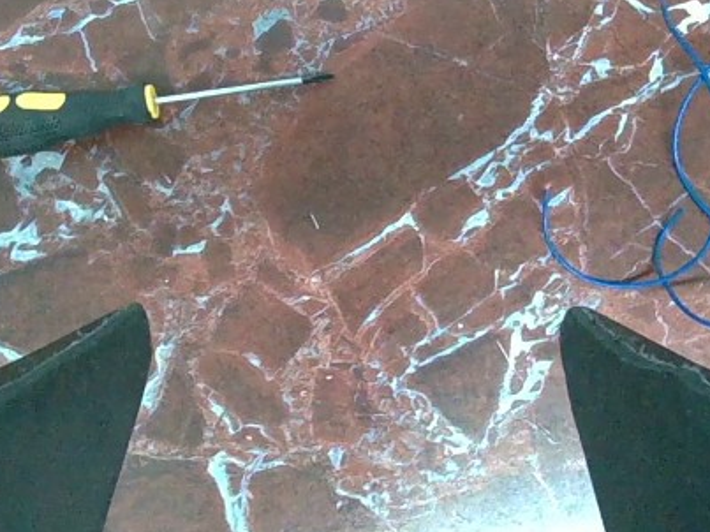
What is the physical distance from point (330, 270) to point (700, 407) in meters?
0.204

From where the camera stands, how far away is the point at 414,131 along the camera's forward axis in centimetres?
28.8

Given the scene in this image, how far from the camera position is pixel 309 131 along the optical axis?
0.952ft

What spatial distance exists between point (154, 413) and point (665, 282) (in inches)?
8.59

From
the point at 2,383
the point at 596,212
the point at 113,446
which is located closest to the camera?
the point at 2,383

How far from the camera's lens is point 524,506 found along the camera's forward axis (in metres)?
0.284

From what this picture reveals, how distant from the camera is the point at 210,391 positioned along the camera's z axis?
291mm

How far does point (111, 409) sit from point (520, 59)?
0.736ft

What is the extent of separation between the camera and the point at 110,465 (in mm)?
132

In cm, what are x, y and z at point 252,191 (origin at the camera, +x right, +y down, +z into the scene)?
(-4.3, -3.2, 29.1)

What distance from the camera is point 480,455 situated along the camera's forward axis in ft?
0.934

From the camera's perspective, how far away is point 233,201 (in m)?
0.291

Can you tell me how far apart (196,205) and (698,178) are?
0.210 m

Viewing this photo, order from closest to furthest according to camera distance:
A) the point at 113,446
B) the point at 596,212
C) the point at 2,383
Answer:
the point at 2,383 → the point at 113,446 → the point at 596,212

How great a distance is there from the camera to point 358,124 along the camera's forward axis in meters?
0.289

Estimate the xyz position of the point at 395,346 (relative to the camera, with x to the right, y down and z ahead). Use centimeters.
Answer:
(1.7, 3.3, 28.7)

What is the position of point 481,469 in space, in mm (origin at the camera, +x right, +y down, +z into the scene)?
(52, 83, 285)

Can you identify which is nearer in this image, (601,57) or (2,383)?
(2,383)

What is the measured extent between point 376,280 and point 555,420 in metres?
0.092

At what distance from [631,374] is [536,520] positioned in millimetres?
190

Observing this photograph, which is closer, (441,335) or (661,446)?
(661,446)

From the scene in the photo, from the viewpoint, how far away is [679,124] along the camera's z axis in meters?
0.279
